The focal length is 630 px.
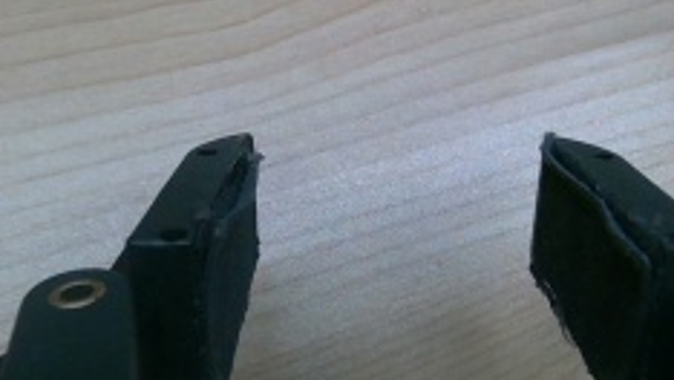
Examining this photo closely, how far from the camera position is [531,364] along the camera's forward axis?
117 millimetres

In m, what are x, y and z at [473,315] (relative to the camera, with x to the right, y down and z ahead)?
(0.026, 0.024, 0.120)

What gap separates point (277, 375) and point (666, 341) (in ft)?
0.210

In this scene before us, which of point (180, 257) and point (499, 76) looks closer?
point (180, 257)

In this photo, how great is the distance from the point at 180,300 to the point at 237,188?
0.066 ft

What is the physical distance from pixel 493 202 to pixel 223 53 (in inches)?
2.69

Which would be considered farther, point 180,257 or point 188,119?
point 188,119

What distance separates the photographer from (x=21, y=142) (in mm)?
127

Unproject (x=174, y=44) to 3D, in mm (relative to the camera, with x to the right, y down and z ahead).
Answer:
(-37, -33, 140)

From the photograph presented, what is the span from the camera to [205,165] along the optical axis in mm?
90

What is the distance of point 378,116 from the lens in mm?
137

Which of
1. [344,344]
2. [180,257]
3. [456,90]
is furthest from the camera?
[456,90]

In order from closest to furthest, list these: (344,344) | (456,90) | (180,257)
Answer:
(180,257)
(344,344)
(456,90)

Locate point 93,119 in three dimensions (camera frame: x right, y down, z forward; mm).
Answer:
(-51, -15, 131)

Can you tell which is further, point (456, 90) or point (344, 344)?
point (456, 90)

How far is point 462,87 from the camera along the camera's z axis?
142mm

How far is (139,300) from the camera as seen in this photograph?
7.3cm

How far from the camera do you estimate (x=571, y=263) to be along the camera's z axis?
0.292 ft

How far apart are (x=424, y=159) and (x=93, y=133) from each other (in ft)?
0.229

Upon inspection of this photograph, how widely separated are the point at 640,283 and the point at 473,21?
94mm

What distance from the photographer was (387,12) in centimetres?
15.0

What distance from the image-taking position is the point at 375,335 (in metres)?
0.117
